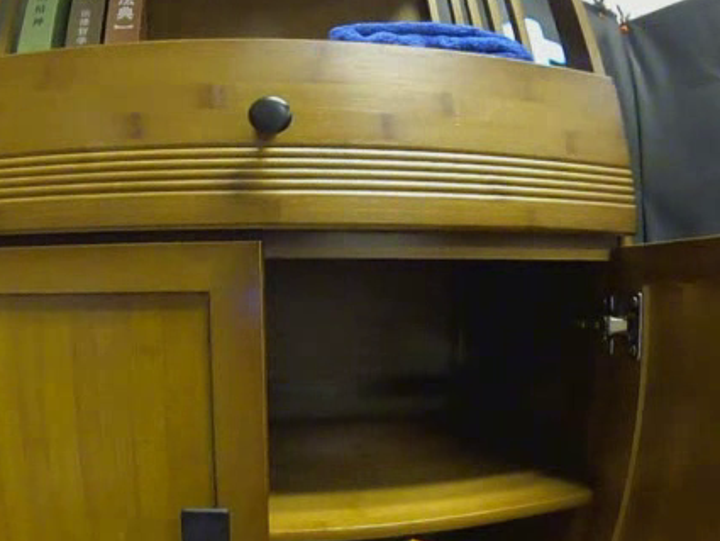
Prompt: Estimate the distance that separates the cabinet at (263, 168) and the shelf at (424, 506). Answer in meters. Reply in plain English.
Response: Straight line: 0.312m.

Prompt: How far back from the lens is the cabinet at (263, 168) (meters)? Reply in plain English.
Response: Approximately 0.336m.

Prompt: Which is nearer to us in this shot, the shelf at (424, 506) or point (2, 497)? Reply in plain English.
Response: The nearer one is point (2, 497).

